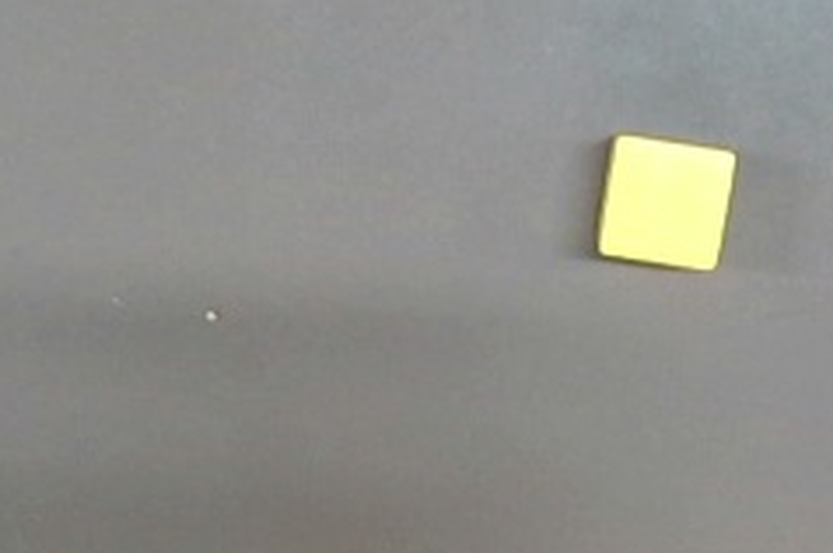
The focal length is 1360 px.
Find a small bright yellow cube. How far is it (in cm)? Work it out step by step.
Location: (670, 190)
Endpoints: (657, 265), (676, 144)
Size in pixels = √((676 − 657)² + (265 − 144)²) = 122 px
Real size ≈ 5.0 cm
Distance = focal length × real size / size in pixels = 1360 × 5.0 / 122 = 55.7 cm
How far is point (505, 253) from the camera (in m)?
0.613
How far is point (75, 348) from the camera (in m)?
0.634
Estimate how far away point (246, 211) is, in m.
0.616
